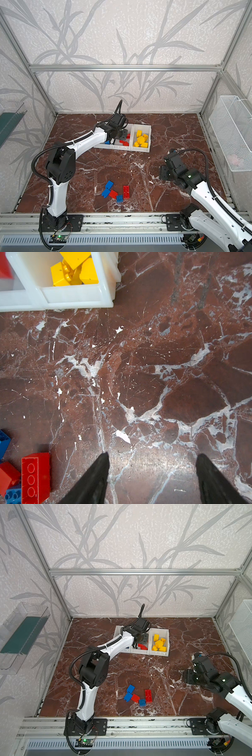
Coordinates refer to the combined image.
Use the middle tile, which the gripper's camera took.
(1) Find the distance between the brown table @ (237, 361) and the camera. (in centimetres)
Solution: 17.1 centimetres.
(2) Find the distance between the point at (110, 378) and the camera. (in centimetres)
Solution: 23.8 centimetres.
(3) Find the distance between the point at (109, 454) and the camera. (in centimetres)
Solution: 22.6 centimetres.
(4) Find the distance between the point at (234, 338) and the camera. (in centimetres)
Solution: 17.4 centimetres.
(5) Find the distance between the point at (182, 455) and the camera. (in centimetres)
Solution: 18.7 centimetres.
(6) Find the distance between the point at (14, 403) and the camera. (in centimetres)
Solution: 30.2 centimetres.
